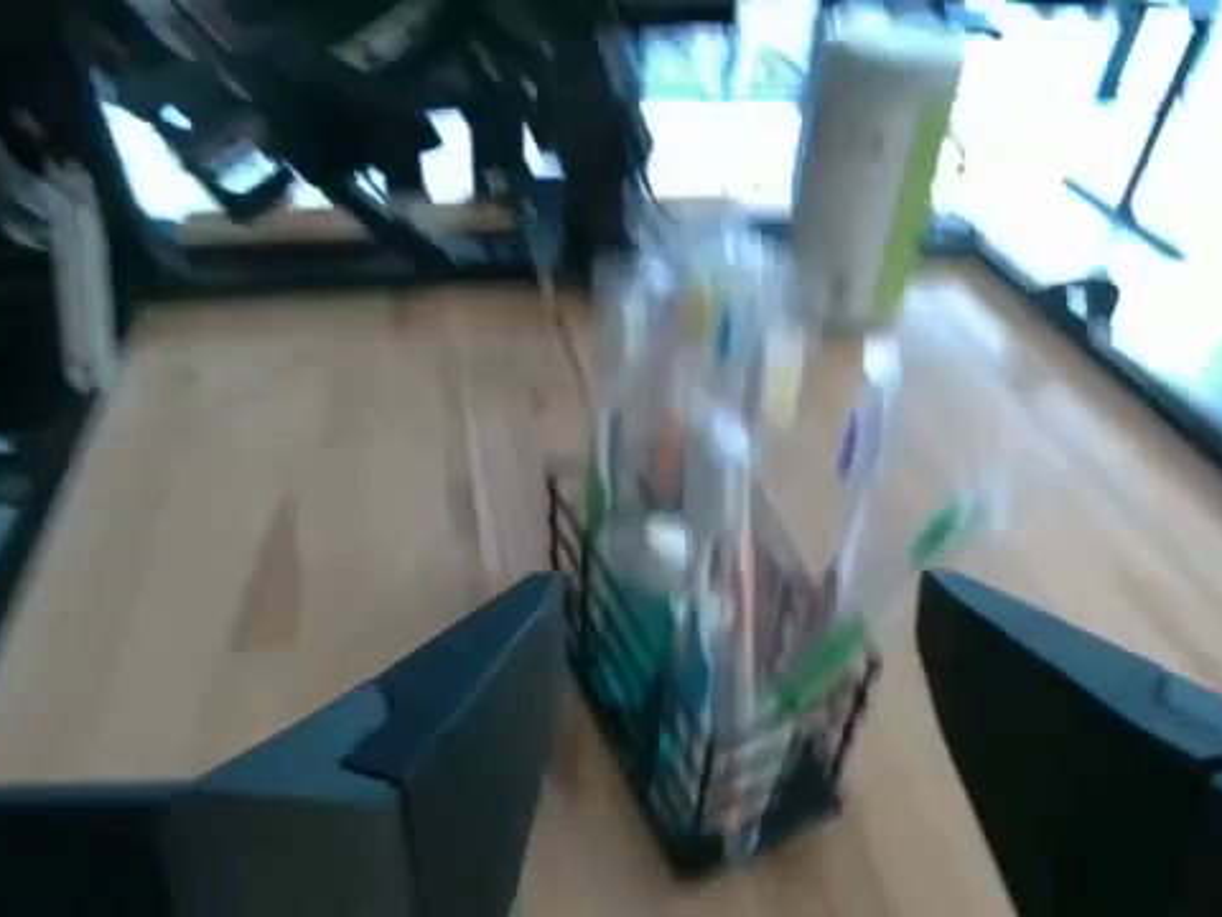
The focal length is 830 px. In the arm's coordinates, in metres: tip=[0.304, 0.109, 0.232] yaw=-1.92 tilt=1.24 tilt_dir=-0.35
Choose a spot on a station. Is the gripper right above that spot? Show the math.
Station: pixel (711, 666)
Spot straight below the gripper: below the image
Offset right in the image ≈ 0.003 m
Offset up in the image ≈ 0.094 m
Image right, in the arm's axes = (cos(yaw), sin(yaw)) = (cos(-1.92), sin(-1.92)) = (-0.342, -0.940)
Image up, in the arm's axes = (-sin(yaw), cos(yaw)) = (0.940, -0.342)
Move = offset right × image right + offset up × image up = 0.003 × (-0.342, -0.940) + 0.094 × (0.940, -0.342) = (0.087, -0.035) m
Goal = tip + move = (0.304, 0.109) + (0.087, -0.035) = (0.391, 0.074) m
Distance to move = √(0.087² + (-0.035)²) = 0.094 m
Lined up (within 0.02 m)? 0.094 ≥ 0.02, so no
